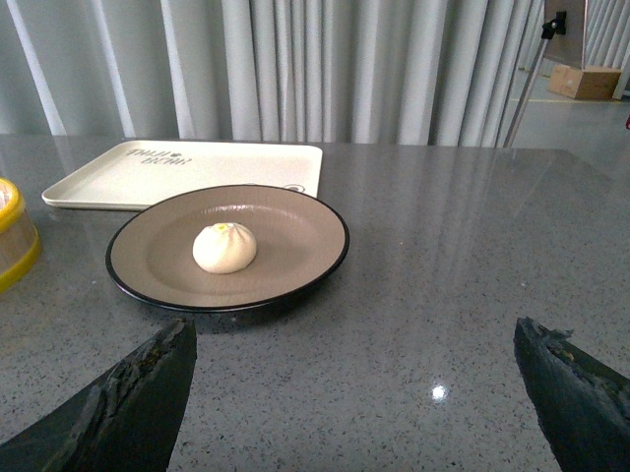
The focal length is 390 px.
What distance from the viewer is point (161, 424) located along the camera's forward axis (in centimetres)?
8.4

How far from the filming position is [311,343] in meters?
0.314

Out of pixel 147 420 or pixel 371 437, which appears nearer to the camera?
pixel 147 420

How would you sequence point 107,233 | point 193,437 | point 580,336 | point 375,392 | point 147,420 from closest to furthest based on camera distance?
point 147,420, point 193,437, point 375,392, point 580,336, point 107,233

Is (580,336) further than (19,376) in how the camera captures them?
Yes

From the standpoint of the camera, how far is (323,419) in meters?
0.255

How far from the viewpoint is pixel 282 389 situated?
275 mm

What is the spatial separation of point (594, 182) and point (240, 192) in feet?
1.857

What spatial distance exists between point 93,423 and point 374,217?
46.1cm

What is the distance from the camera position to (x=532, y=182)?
621mm

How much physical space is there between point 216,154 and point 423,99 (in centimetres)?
39.9

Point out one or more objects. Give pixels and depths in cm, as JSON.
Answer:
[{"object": "plate", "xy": [295, 246], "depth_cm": 39.4}]

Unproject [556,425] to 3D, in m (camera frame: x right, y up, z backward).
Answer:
(0.052, -0.040, -0.084)

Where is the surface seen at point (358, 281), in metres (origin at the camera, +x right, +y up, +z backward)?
(0.043, -0.040, -0.388)

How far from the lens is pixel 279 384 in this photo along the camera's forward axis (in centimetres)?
27.9

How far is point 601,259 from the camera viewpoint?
1.412 feet

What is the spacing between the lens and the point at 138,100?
2.500 ft

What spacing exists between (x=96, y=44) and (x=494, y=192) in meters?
0.760
